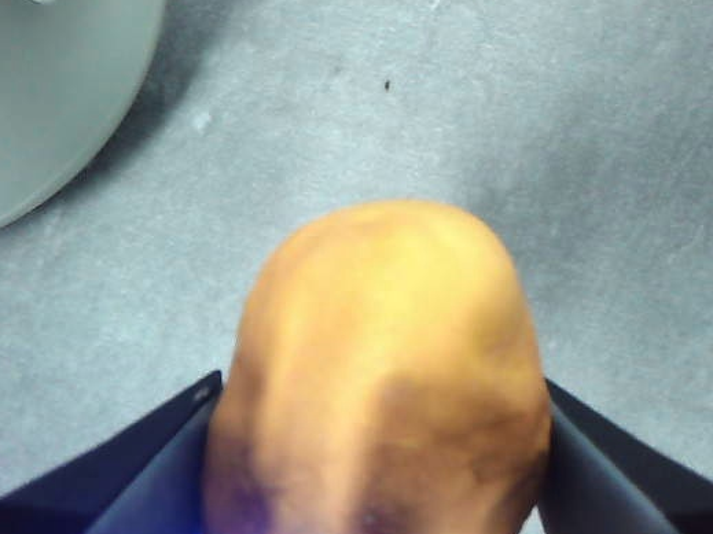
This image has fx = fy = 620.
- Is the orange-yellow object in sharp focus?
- No, it's blurry.
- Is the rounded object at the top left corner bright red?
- No, it's grayish green.
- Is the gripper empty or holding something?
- The gripper appears to be holding a rounded orange-yellow object between its dark fingers.
- How far away does the point at pixel (375, 380) sit from the point where this was shot, in cm?
- 8.3 cm
